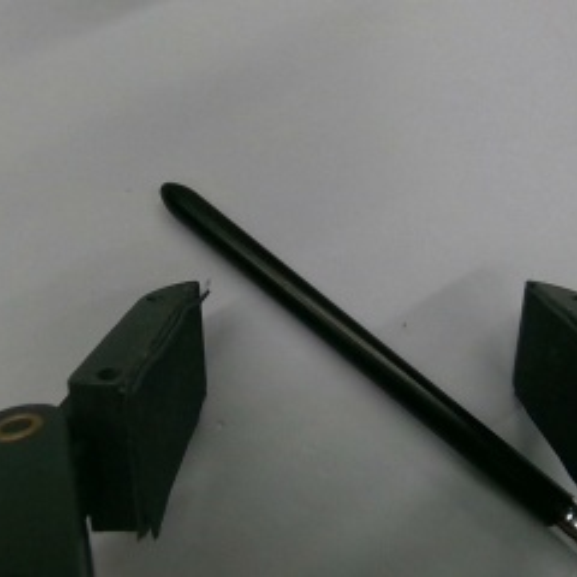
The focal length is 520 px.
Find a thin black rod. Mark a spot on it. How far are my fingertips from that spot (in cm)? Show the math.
Where the fingertips would meet: at (352, 323), depth ≈ 11.4 cm
Thin black rod: at (534, 491), depth ≈ 9.8 cm
Ahead = object depth - fingertip depth = 9.8 - 11.4 = -1.6 cm
Right of the fingertips ≈ 3.3 cm
Down from the fingertips ≈ 3.1 cm
Distance = sqrt(ahead^2 + right^2 + down^2) = sqrt((-1.6)^2 + 3.3^2 + 3.1^2) = 4.8 cm
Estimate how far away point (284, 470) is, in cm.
10.1
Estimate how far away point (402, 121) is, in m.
0.13
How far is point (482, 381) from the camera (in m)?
0.11
